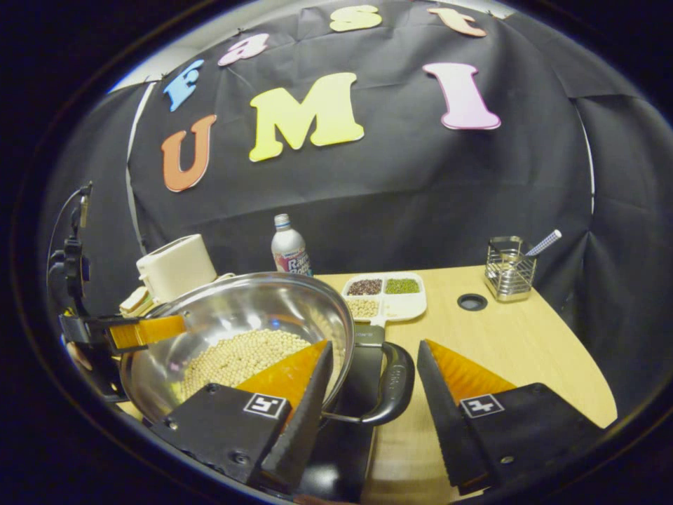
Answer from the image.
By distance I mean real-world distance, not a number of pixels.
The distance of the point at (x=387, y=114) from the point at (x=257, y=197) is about 18.7 in.
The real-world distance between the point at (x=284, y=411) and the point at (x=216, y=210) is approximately 31.8 in.
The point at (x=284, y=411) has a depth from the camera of 2.5 in.
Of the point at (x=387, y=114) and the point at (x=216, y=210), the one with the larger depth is the point at (x=216, y=210).
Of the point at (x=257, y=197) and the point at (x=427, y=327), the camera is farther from the point at (x=257, y=197).
